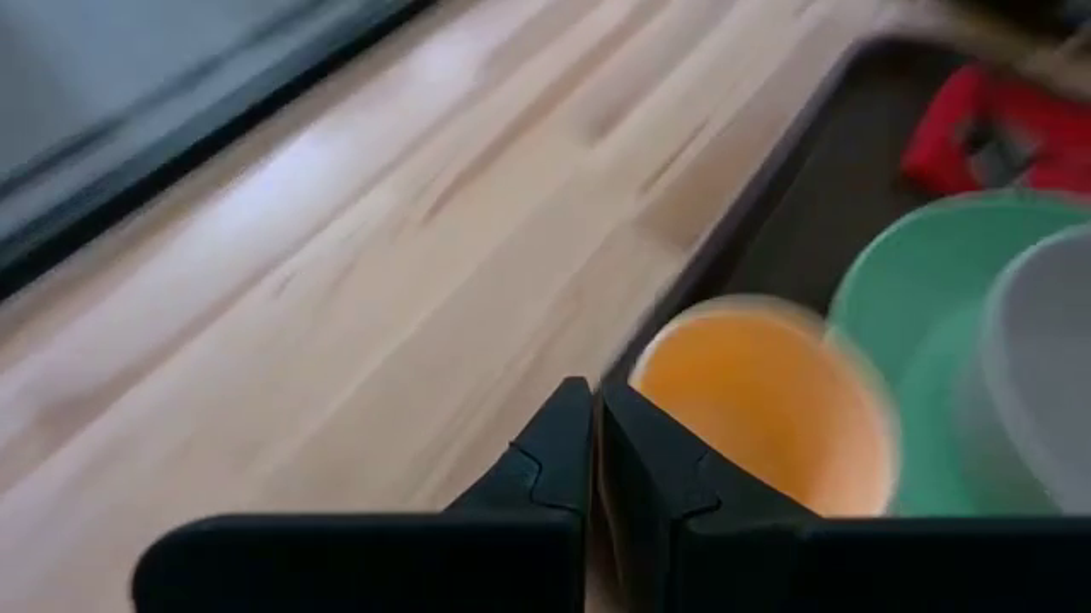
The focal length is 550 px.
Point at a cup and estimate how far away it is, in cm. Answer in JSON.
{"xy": [771, 390], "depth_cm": 21.2}
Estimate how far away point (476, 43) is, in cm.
40.9
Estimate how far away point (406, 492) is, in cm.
25.3
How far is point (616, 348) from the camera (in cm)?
29.2
